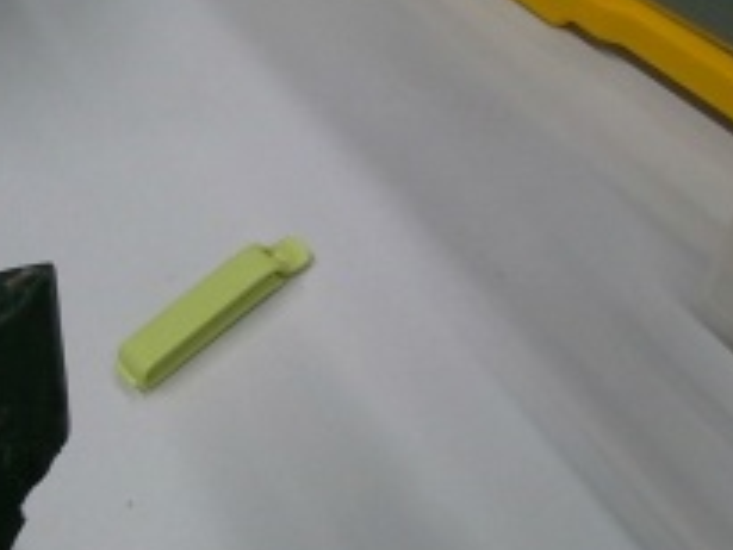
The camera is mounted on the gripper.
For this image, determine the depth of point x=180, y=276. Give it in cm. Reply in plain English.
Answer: It's 25.1 centimetres away.
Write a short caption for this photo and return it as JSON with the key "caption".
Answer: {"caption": "A light green plastic clip on a white surface"}
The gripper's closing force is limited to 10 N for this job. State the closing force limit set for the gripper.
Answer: 10 N
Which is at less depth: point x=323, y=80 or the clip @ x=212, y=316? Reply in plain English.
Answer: Looks like the clip @ x=212, y=316.
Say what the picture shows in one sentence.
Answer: The picture shows a yellow-green plastic clip resting on a white surface, with a dark object at the left edge and part of a yellow object at the top right.
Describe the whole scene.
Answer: A light green plastic clip lies diagonally on a plain white surface. A dark object with an uneven outline enters from the left edge, and part of a yellow object with a grey area shows in the top right corner. The image is slightly blurry, with soft grey shadows on the right side.
